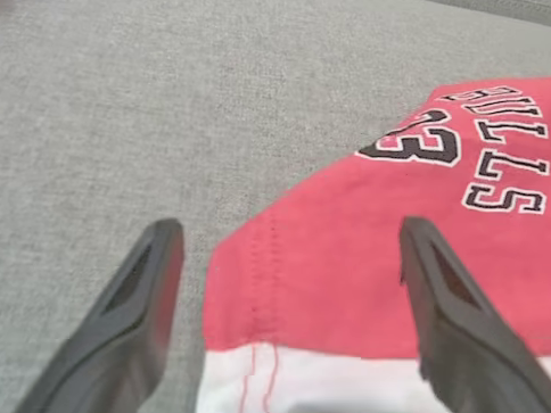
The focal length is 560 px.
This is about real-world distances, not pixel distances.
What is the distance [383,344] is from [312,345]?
0.017m

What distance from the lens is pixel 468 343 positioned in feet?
0.256

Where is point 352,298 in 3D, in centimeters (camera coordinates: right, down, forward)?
(1.9, 2.3, 13.9)

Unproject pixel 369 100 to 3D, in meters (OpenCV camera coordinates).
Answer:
(0.040, -0.045, 0.235)

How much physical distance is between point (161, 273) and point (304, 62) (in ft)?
0.586

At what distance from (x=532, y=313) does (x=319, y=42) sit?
17.3 cm

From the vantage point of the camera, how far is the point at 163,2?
269 millimetres

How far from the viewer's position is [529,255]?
153 mm

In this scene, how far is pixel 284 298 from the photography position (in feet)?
0.452

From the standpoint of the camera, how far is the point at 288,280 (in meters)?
0.140

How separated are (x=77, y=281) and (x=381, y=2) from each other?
0.268 meters

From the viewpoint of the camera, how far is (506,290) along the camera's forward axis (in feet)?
0.475

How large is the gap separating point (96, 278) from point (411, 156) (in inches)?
3.75

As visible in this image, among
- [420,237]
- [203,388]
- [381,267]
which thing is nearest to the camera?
[420,237]

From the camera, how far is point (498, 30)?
0.342 metres

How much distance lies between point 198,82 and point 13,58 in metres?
0.070

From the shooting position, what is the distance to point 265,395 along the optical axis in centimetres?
11.7

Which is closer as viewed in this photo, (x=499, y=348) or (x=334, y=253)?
(x=499, y=348)

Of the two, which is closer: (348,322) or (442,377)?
(442,377)

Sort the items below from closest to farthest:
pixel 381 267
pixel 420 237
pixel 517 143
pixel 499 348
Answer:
pixel 499 348
pixel 420 237
pixel 381 267
pixel 517 143

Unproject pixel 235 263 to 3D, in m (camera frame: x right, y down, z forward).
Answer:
(-0.010, 0.015, 0.146)

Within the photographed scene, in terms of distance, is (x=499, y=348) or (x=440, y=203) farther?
(x=440, y=203)

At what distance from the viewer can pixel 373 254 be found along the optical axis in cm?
14.7
